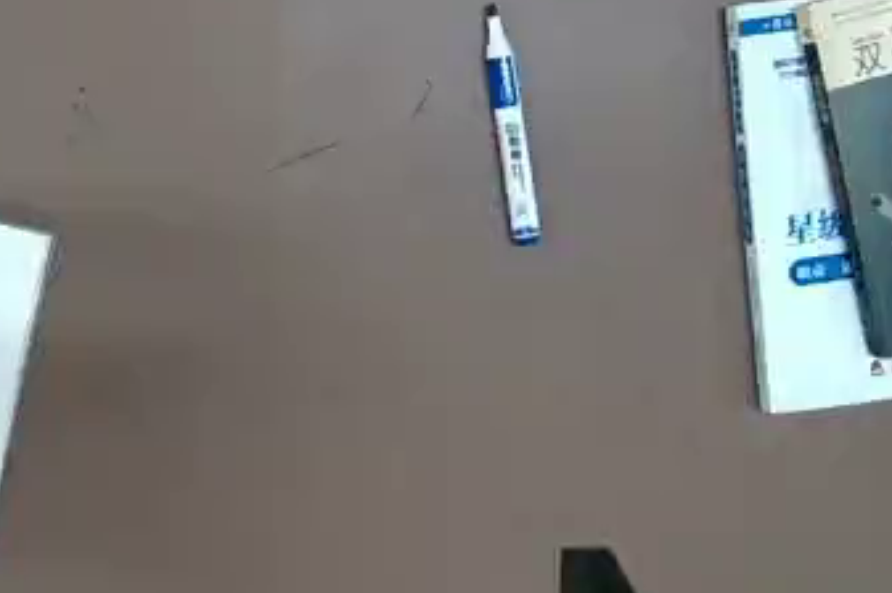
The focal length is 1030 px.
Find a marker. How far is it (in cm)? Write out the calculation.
Position in the image: (498, 54)
Edges: (492, 4), (526, 242)
Apparent size = √((526 − 492)² + (242 − 4)²) = 240 px
Actual size ≈ 13.7 cm
Depth = focal length × actual size ÷ apparent size = 1030 × 13.7 ÷ 240 = 58.8 cm
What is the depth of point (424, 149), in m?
0.589
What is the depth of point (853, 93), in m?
0.568
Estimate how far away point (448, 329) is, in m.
0.599
